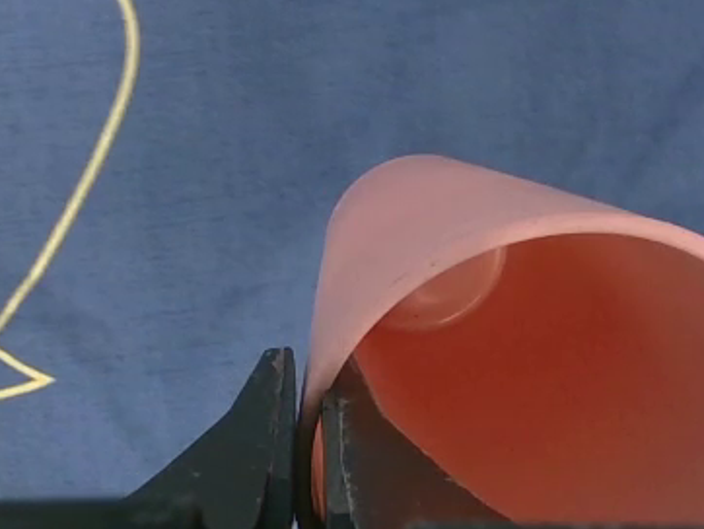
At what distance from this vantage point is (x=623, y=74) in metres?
0.346

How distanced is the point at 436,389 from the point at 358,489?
5.18 inches

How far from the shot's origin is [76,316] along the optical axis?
12.51 inches

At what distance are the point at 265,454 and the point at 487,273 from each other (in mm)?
151

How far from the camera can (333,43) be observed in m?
0.326

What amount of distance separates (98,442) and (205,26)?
7.25 inches

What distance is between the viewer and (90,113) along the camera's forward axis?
0.313m

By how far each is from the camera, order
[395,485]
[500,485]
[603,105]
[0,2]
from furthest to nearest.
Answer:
[603,105]
[0,2]
[500,485]
[395,485]

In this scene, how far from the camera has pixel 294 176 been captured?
328 millimetres

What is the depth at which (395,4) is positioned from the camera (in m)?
0.328

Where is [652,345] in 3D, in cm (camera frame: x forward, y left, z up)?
(16.5, -6.4, -1.7)

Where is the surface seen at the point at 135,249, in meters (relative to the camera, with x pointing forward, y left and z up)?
(0.320, 0.093, 0.006)

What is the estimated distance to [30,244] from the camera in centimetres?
31.3

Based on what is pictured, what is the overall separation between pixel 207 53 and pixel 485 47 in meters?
0.120

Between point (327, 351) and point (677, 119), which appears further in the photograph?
point (677, 119)

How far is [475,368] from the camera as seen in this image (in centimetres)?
21.2

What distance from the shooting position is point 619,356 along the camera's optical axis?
0.176 metres

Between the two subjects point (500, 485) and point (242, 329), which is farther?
point (242, 329)

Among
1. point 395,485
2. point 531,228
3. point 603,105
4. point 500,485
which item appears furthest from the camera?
point 603,105

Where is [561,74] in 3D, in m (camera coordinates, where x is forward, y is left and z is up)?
(0.341, -0.092, 0.084)

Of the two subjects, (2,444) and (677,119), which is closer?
(2,444)

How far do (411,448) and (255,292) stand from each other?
0.239 m

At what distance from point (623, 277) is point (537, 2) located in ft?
0.664
